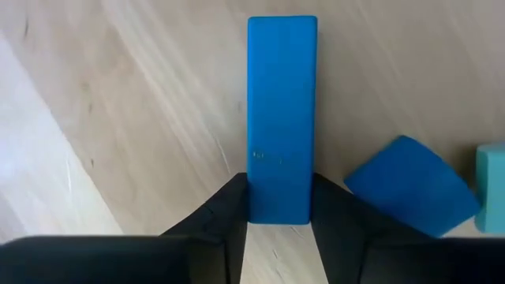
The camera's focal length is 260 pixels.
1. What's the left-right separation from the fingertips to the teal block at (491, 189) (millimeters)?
right 65mm
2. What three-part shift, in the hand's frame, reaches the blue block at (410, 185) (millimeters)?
right 40mm, up 15mm, back 25mm
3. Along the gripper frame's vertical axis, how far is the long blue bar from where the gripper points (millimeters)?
up 34mm
